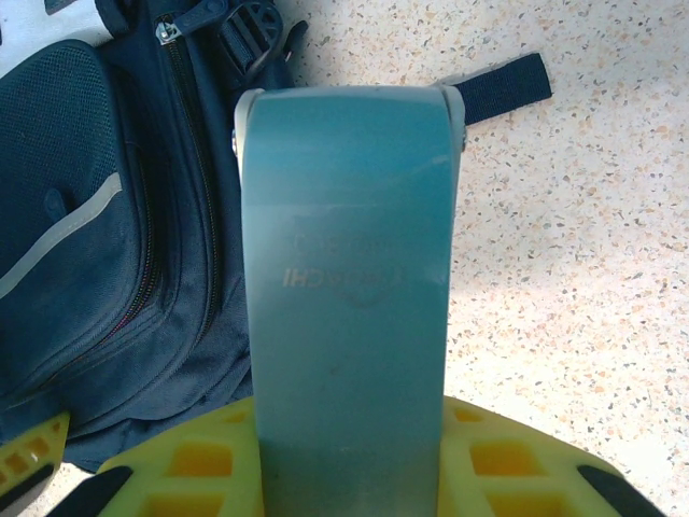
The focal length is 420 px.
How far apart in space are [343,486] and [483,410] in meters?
0.030

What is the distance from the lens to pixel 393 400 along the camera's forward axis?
68 millimetres

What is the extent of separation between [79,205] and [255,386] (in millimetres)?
191

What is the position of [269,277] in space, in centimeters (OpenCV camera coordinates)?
(-1.2, 0.2, 6.5)

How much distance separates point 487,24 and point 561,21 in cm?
3.7

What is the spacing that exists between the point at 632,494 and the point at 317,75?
0.267 meters

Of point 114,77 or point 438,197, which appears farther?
point 114,77

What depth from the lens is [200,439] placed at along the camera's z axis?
0.070 meters

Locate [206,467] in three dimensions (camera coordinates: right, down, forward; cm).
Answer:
(-2.2, 3.3, 6.6)

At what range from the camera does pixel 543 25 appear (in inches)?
8.61

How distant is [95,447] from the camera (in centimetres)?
25.8

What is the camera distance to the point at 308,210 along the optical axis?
6.3 cm

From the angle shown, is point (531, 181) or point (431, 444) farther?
point (531, 181)

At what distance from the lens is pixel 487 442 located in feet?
0.229

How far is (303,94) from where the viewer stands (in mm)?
67

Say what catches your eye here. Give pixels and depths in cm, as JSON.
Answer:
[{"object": "dark strap", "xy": [502, 86], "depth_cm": 22.7}, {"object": "zip", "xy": [212, 215], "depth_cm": 21.5}]

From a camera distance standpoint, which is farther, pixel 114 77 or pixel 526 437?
pixel 114 77

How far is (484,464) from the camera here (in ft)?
0.227
